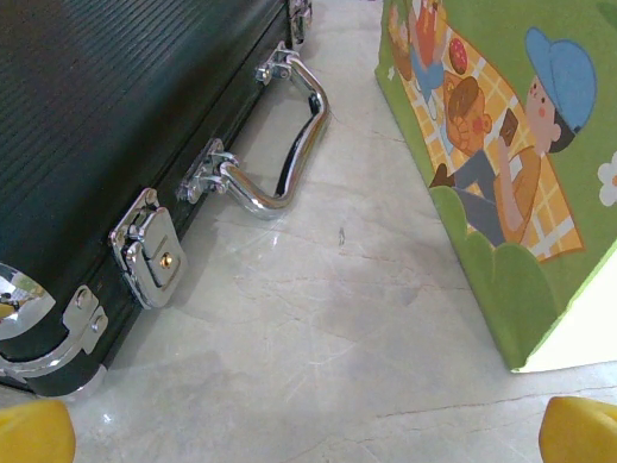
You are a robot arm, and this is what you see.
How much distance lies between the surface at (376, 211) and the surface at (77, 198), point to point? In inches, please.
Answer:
5.2 inches
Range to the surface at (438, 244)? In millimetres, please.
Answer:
207 millimetres
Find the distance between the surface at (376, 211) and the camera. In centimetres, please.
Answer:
22.2 centimetres
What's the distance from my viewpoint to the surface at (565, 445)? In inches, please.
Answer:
3.3 inches
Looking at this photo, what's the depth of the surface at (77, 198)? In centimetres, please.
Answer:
13.7 centimetres
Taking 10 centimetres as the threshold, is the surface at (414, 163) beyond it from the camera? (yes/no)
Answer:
yes
